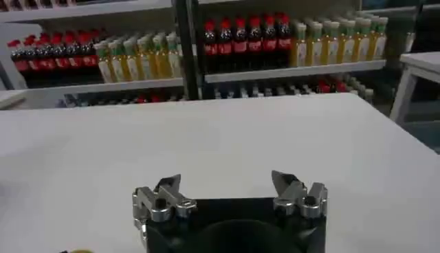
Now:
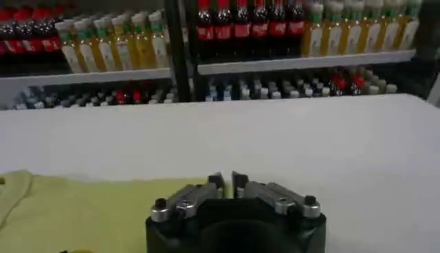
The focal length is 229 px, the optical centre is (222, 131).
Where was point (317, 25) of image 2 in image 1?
[302, 40]
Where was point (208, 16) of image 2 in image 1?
[213, 35]
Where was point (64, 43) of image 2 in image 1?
[100, 59]
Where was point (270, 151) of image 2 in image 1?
[246, 126]
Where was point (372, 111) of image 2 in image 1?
[320, 103]
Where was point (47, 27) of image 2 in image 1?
[87, 48]
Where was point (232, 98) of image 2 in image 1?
hidden
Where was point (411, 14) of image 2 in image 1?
[379, 31]
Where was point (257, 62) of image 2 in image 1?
[253, 71]
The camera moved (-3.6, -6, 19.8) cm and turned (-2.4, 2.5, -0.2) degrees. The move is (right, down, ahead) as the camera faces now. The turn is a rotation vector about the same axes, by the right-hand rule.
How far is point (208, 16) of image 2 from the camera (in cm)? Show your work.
Same point in image 1: (213, 35)
Lens distortion: small
With the camera's turn undone = (213, 35) rotated by (2.4, -2.5, 0.2) degrees = (203, 23)
Parallax in y = 23 - 16 = 7 px, too small to triangulate
Estimated depth ≈ 86.6 cm
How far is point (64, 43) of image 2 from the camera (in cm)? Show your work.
Same point in image 1: (100, 59)
Lens distortion: small
With the camera's turn undone = (100, 59) rotated by (2.4, -2.5, 0.2) degrees = (85, 46)
Parallax in x = 85 - 64 = 21 px
Pixels from centre = 85 - 222 = -137 px
Depth = (focal length × move right - pixels from centre × move ahead) / parallax = (229 × (-3.6) - (-137) × 19.8) / 21 = (-824.4 - (-2712.6)) / 21 = 1888.2 / 21 = 89.9 cm
